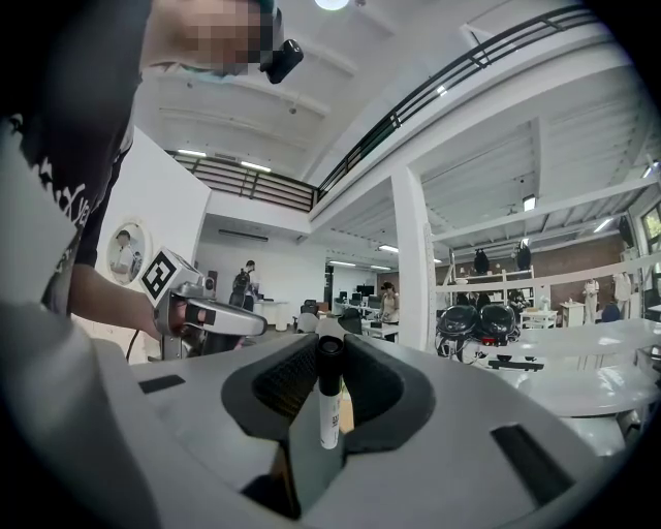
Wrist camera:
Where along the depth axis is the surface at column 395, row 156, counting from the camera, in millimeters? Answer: 1459 mm.
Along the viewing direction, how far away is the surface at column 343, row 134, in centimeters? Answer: 372.7 cm.
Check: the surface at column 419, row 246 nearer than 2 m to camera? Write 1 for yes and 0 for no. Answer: 1
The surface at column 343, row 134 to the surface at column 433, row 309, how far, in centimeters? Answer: 482.6 cm.
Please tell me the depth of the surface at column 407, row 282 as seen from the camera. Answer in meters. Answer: 1.243 m.
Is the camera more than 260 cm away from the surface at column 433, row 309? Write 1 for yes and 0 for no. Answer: 0
